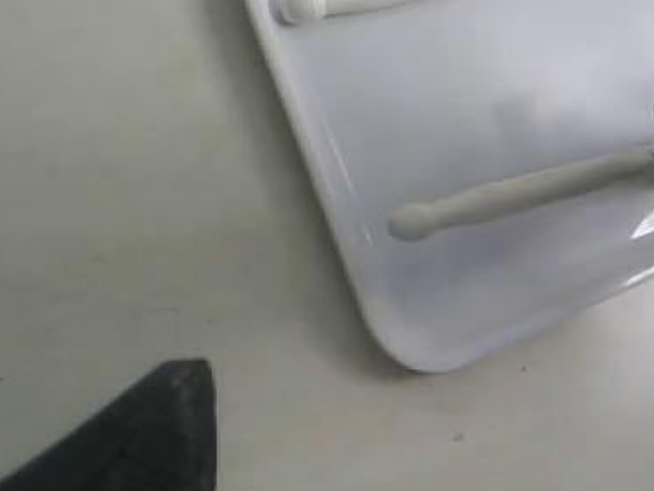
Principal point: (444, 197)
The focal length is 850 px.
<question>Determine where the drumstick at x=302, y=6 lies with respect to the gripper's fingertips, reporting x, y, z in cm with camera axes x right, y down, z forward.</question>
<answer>(-6.1, -11.2, 23.8)</answer>
